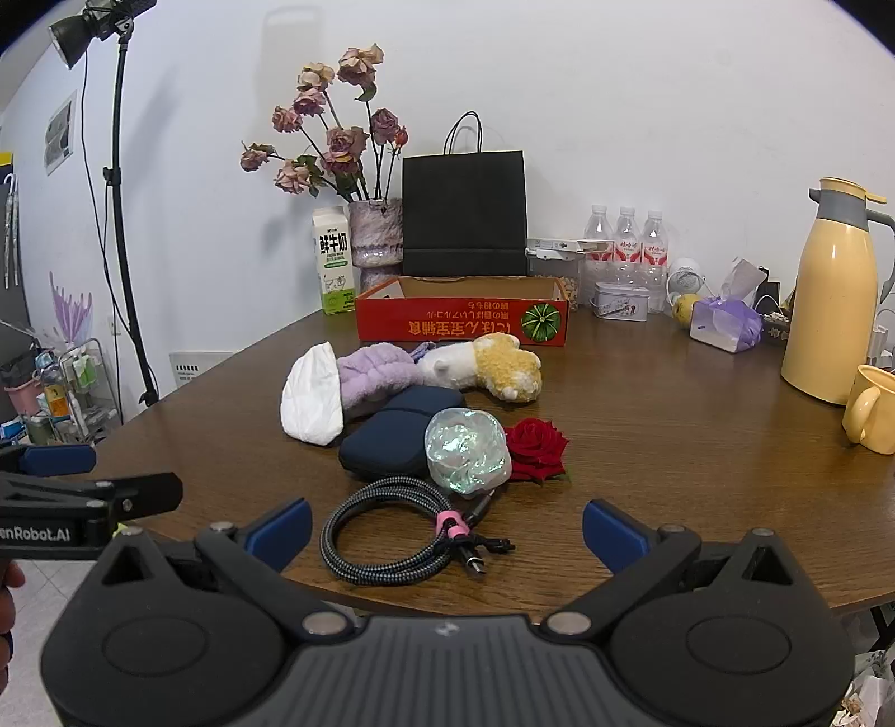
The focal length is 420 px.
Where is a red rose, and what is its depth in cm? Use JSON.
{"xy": [536, 445], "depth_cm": 30.5}
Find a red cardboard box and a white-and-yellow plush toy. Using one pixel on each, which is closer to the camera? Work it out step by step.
Red cardboard box: pixel (405, 308), depth ≈ 60.9 cm
White-and-yellow plush toy: pixel (492, 362), depth ≈ 42.1 cm
Comparison: 42.1 < 60.9
Closer to the camera: white-and-yellow plush toy
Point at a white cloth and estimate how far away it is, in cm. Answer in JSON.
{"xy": [312, 397], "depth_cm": 38.3}
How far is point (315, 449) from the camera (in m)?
0.363
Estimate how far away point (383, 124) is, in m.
0.638
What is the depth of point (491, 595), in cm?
21.6
